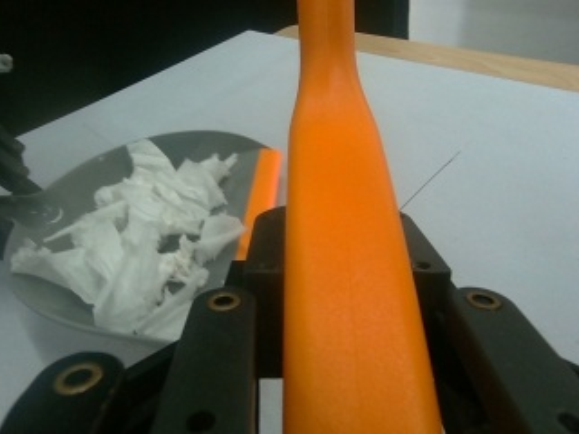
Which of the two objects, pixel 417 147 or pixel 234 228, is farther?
pixel 417 147

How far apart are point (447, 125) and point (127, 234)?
0.889ft

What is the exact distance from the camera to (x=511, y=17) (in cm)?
144.0

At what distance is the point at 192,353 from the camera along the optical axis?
0.199ft

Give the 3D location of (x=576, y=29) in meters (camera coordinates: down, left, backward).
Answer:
(-0.642, -0.984, -1.327)

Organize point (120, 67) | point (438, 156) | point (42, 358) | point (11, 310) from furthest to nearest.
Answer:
point (120, 67), point (438, 156), point (11, 310), point (42, 358)

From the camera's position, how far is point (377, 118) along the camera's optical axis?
1.189 feet

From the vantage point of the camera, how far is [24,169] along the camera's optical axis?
0.911 feet

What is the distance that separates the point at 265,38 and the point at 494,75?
31.1 centimetres

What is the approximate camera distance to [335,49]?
0.361 ft

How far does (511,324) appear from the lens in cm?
6.6

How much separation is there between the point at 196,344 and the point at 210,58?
1.767ft

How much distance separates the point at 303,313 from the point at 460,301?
30 millimetres

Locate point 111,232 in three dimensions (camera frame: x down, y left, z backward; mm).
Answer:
(9, 101, -224)

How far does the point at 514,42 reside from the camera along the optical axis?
4.850 ft

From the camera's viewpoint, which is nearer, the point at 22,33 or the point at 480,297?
the point at 480,297

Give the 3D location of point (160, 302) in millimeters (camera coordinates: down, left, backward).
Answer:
(46, 69, -210)

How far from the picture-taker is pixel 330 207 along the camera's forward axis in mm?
83

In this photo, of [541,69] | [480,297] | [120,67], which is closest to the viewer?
[480,297]

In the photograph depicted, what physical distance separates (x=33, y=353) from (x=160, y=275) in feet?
0.31

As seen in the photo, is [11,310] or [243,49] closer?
[11,310]

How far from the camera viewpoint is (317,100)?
0.10 metres

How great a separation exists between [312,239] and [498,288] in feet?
0.58
